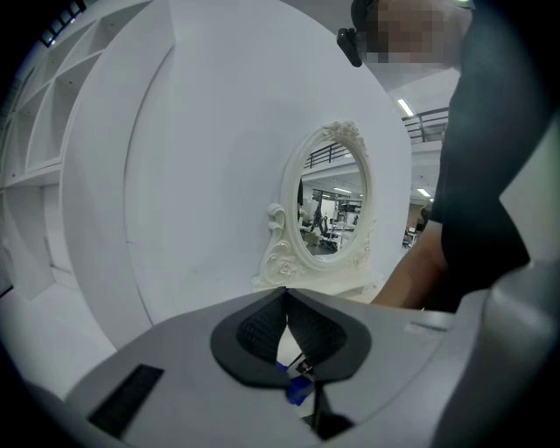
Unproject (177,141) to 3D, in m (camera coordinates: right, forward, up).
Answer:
(-0.352, 0.325, 0.275)

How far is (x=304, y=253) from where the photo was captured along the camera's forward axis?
53.3 cm

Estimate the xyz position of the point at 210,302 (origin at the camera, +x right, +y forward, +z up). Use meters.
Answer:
(-0.304, 0.463, -0.328)

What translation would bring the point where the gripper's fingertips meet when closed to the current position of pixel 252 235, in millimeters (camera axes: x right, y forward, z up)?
(-124, 377, 9)

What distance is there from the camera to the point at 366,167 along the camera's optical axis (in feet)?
1.977

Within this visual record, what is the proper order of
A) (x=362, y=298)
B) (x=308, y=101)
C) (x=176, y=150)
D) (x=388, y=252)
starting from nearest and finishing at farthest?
(x=176, y=150) < (x=308, y=101) < (x=362, y=298) < (x=388, y=252)

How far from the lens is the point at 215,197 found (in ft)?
1.356

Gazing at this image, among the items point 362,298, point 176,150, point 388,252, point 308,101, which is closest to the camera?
point 176,150

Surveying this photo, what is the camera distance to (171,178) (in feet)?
1.130

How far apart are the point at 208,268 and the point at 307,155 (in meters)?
0.563

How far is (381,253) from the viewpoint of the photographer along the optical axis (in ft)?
2.799

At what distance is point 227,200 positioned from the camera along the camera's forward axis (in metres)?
0.430

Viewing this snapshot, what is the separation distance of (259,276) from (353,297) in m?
0.525

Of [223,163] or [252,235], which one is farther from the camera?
[252,235]

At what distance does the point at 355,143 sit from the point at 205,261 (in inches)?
32.91

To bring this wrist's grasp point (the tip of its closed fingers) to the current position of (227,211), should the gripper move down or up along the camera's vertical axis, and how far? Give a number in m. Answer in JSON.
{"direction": "up", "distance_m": 0.097}

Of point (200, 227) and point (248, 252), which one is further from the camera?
point (248, 252)

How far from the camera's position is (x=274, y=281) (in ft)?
1.661

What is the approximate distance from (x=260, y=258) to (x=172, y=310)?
454mm

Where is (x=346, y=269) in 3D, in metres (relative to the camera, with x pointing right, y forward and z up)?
(0.364, 0.690, -0.258)

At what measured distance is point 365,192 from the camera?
26.31 inches

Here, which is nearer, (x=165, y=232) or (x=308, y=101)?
(x=165, y=232)

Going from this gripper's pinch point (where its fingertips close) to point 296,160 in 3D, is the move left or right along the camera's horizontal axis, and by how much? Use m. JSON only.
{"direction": "right", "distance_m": 0.039}

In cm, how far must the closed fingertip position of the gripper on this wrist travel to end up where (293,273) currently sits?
46.4

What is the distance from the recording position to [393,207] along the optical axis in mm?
837

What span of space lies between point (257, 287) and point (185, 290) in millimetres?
292

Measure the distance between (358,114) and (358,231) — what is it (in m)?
0.677
